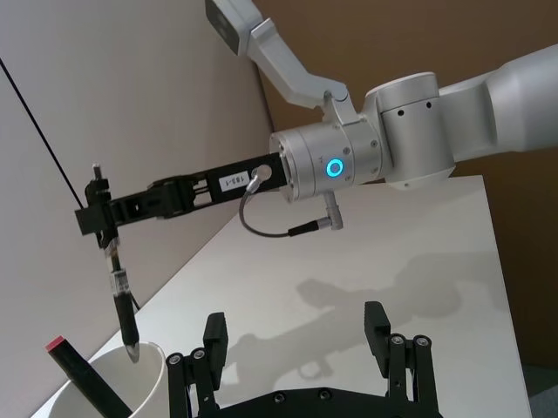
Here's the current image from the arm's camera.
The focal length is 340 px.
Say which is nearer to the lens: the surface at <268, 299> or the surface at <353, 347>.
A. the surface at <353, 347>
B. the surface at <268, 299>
A
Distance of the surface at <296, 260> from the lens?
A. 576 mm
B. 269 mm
A
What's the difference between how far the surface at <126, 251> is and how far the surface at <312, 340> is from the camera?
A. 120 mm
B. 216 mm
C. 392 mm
A
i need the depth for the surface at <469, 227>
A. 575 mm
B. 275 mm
A
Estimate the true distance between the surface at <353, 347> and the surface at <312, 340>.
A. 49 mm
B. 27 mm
A
